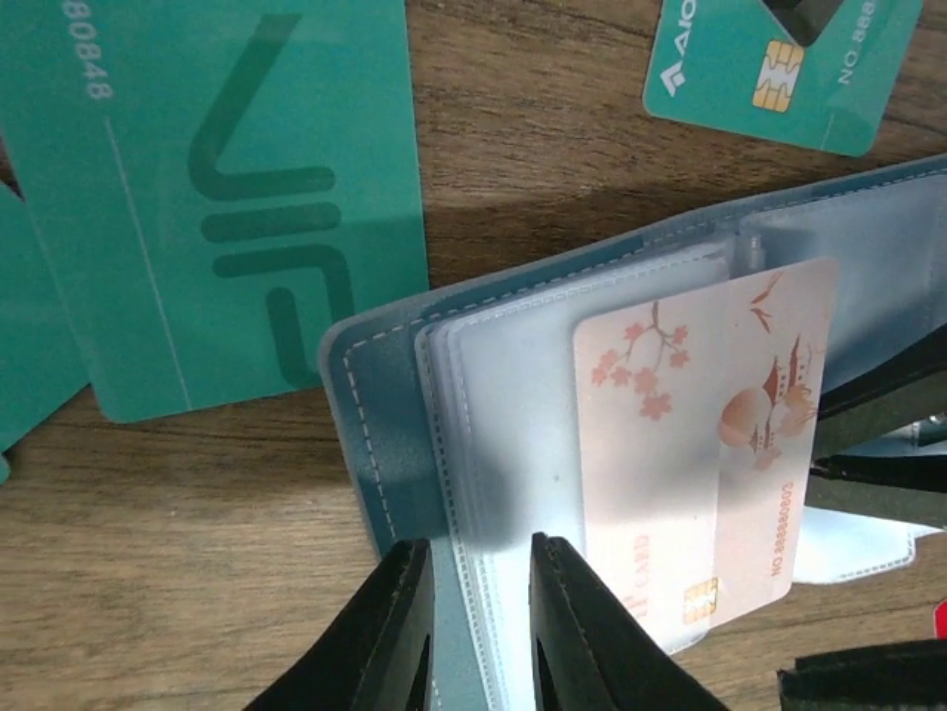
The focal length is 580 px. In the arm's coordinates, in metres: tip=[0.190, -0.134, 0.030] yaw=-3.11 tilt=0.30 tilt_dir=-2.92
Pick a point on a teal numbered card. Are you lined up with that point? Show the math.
Teal numbered card: pixel (40, 366)
Where the gripper would land: (472, 546)
Error right in the picture ~ -0.062 m
Error up in the picture ~ 0.036 m
Picture right, in the arm's axes = (cos(yaw), sin(yaw)) = (cos(-3.11), sin(-3.11)) = (-1.000, -0.032)
Picture up, in the arm's axes = (-sin(yaw), cos(yaw)) = (0.032, -1.000)
Move = error right * picture right + error up * picture up = -0.062 * (-1.000, -0.032) + 0.036 * (0.032, -1.000) = (0.063, -0.034) m
Target = tip + move = (0.190, -0.134) + (0.063, -0.034) = (0.253, -0.168) m
Distance to move = sqrt(0.063**2 + (-0.034)**2) = 0.072 m
Lined up (within 0.02 m)? 0.072 >= 0.02, so no
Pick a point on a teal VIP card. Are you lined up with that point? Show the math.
Teal VIP card: pixel (215, 151)
Where the gripper would land: (472, 546)
Error right in the picture ~ -0.032 m
Error up in the picture ~ 0.065 m
Picture right, in the arm's axes = (cos(yaw), sin(yaw)) = (cos(-3.11), sin(-3.11)) = (-1.000, -0.032)
Picture up, in the arm's axes = (-sin(yaw), cos(yaw)) = (0.032, -1.000)
Move = error right * picture right + error up * picture up = -0.032 * (-1.000, -0.032) + 0.065 * (0.032, -1.000) = (0.034, -0.064) m
Target = tip + move = (0.190, -0.134) + (0.034, -0.064) = (0.224, -0.198) m
Distance to move = sqrt(0.034**2 + (-0.064)**2) = 0.072 m
Lined up (within 0.02 m)? 0.072 >= 0.02, so no
